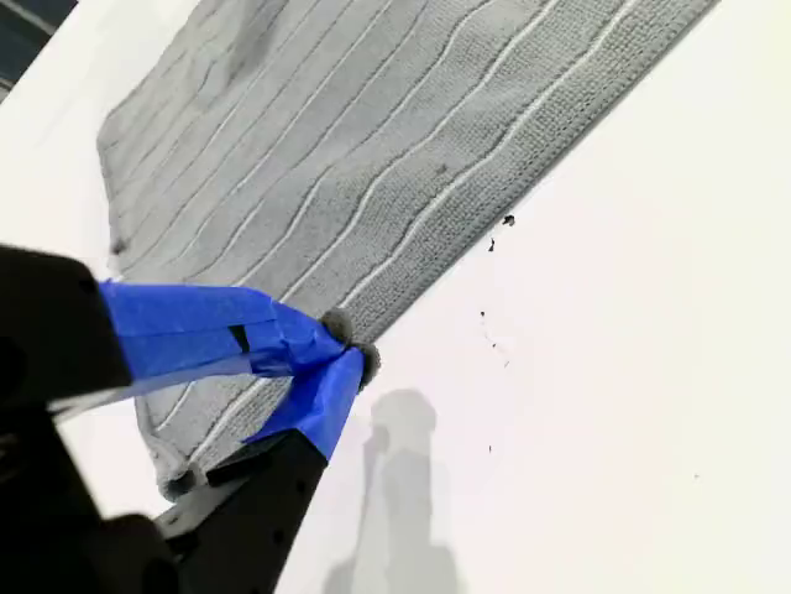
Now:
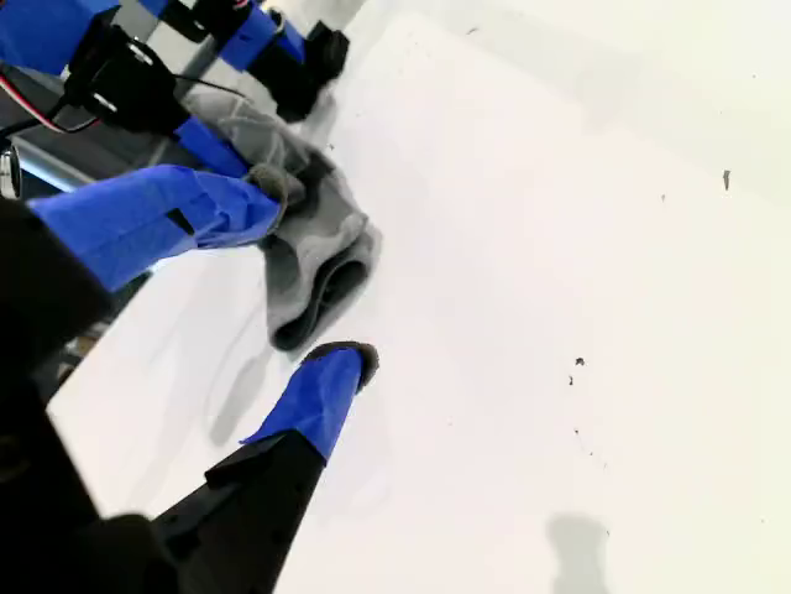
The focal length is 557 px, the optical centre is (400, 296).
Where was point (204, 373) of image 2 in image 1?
[76, 178]
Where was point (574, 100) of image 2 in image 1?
out of view
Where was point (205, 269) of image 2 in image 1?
[95, 50]
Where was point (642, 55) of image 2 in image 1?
out of view
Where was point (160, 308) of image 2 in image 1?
[44, 95]
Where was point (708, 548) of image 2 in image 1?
[595, 492]
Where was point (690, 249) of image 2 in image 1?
[680, 73]
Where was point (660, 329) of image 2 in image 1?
[608, 187]
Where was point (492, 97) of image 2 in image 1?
out of view
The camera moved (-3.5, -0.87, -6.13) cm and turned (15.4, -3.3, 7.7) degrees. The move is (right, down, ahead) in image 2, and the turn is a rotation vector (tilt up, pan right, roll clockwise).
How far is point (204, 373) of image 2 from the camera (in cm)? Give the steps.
Same point in image 1: (76, 178)
Lens distortion: small
With the camera's turn undone = (76, 178) rotated by (-15.4, 3.3, -7.7) degrees = (118, 371)
Shift in x = 118 - 204 = -86 px
Pixels from centre = 118 - 400 = -282 px
Depth = (focal length * move right - pixels from centre * move ahead) / shift = (557 * (-3.5) - (-282) * (-6.13)) / (-86) = (-1949.5 - 1728.66) / (-86) = -3678.16 / (-86) = 42.8 cm
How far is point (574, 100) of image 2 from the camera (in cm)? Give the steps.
Same point in image 1: out of view, so can't triangulate
Depth by eye: about 28.7 cm
